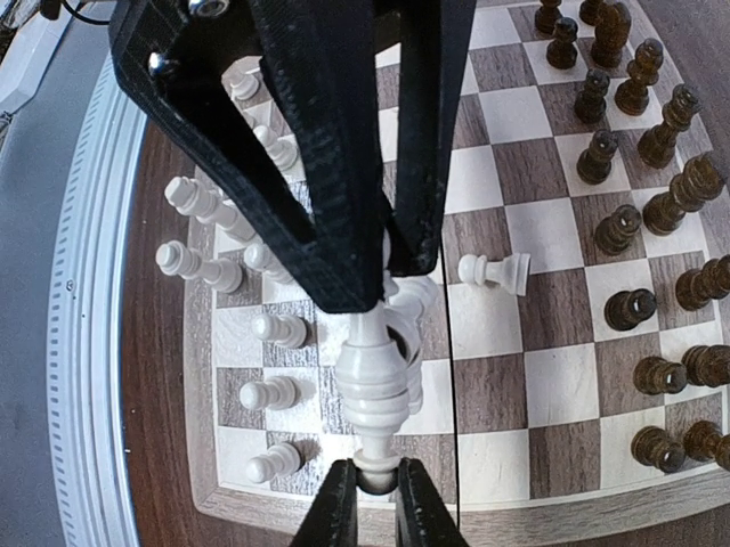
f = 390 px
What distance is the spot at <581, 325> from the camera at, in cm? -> 13.6 cm
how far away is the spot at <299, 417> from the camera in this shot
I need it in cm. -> 16.5 cm
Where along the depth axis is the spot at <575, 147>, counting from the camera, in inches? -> 5.9 in
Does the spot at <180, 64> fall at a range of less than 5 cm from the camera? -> no
